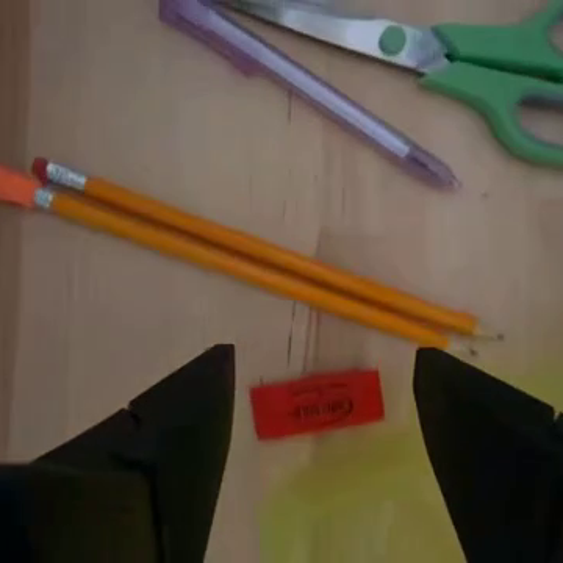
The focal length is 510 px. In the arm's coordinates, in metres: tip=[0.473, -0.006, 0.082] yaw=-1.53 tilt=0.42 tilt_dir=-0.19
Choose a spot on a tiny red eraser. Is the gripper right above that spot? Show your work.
Tiny red eraser: pixel (316, 402)
Going straight down, the gripper lands at: (289, 349)
Error right in the image ≈ 0.010 m
Error up in the image ≈ -0.021 m
Image right, in the arm's axes = (cos(yaw), sin(yaw)) = (cos(-1.53), sin(-1.53)) = (0.041, -0.999)
Image up, in the arm's axes = (-sin(yaw), cos(yaw)) = (0.999, 0.041)
Move = error right × image right + error up × image up = 0.010 × (0.041, -0.999) + (-0.021) × (0.999, 0.041) = (-0.021, -0.011) m
Goal = tip + move = (0.473, -0.006) + (-0.021, -0.011) = (0.452, -0.017) m
Distance to move = √((-0.021)² + (-0.011)²) = 0.024 m
Lined up (within 0.02 m)? 0.024 ≥ 0.02, so no
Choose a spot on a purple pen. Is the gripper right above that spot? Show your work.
Purple pen: pixel (308, 94)
Going straight down, the gripper lands at: (289, 349)
Error right in the image ≈ 0.007 m
Error up in the image ≈ 0.103 m
Image right, in the arm's axes = (cos(yaw), sin(yaw)) = (cos(-1.53), sin(-1.53)) = (0.041, -0.999)
Image up, in the arm's axes = (-sin(yaw), cos(yaw)) = (0.999, 0.041)
Move = error right × image right + error up × image up = 0.007 × (0.041, -0.999) + 0.103 × (0.999, 0.041) = (0.103, -0.003) m
Goal = tip + move = (0.473, -0.006) + (0.103, -0.003) = (0.576, -0.009) m
Distance to move = √(0.103² + (-0.003)²) = 0.103 m
Lined up (within 0.02 m)? 0.103 ≥ 0.02, so no
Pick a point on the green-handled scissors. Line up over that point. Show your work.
Green-handled scissors: pixel (535, 78)
Going straight down, the gripper lands at: (289, 349)
Error right in the image ≈ 0.105 m
Error up in the image ≈ 0.114 m
Image right, in the arm's axes = (cos(yaw), sin(yaw)) = (cos(-1.53), sin(-1.53)) = (0.041, -0.999)
Image up, in the arm's axes = (-sin(yaw), cos(yaw)) = (0.999, 0.041)
Move = error right × image right + error up × image up = 0.105 × (0.041, -0.999) + 0.114 × (0.999, 0.041) = (0.118, -0.100) m
Goal = tip + move = (0.473, -0.006) + (0.118, -0.100) = (0.591, -0.106) m
Distance to move = √(0.118² + (-0.100)²) = 0.155 m
Lined up before the move (within 0.02 m)? 0.155 ≥ 0.02, so no
